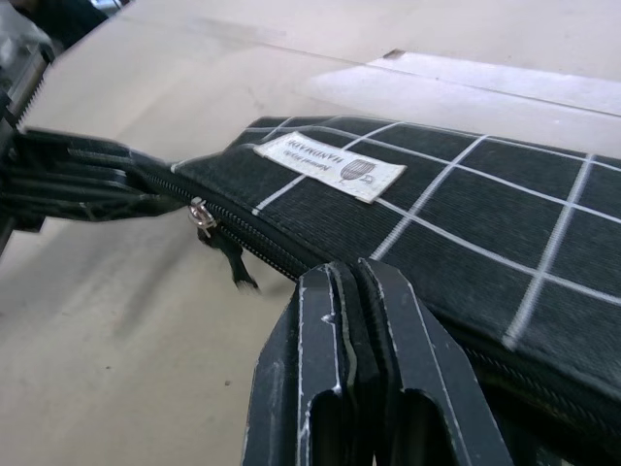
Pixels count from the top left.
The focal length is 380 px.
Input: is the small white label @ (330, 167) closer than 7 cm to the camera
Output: No
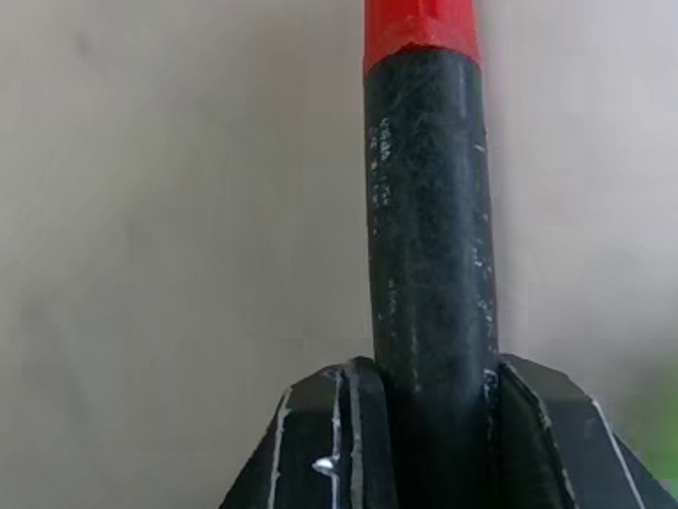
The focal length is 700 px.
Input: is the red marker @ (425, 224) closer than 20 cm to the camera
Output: Yes
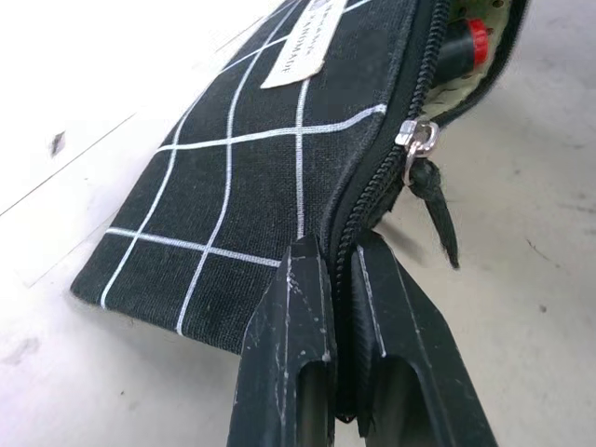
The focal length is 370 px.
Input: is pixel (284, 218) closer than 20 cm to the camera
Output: Yes
